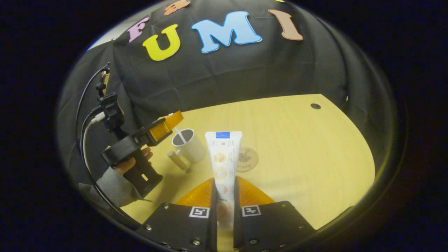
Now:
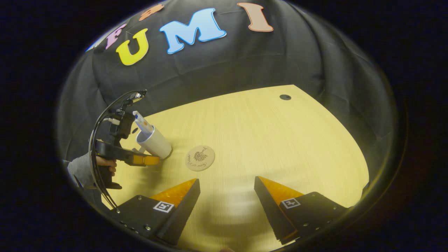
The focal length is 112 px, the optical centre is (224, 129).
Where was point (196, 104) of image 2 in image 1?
[230, 106]
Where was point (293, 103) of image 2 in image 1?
[322, 112]
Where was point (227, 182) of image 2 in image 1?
[269, 183]
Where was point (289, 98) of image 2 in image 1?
[319, 107]
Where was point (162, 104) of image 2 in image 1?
[192, 103]
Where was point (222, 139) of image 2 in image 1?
[263, 142]
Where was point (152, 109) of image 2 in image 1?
[181, 107]
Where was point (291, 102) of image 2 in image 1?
[321, 112]
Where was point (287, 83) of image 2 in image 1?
[316, 92]
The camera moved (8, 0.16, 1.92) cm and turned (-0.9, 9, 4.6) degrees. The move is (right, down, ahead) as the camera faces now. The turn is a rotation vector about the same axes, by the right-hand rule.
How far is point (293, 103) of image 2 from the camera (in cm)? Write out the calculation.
In image 1: (322, 112)
Lens distortion: too large to triangulate
Depth by eye ≈ 40.9 cm
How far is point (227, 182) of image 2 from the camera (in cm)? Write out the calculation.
In image 1: (269, 183)
Lens distortion: too large to triangulate
Depth by eye ≈ 23.1 cm
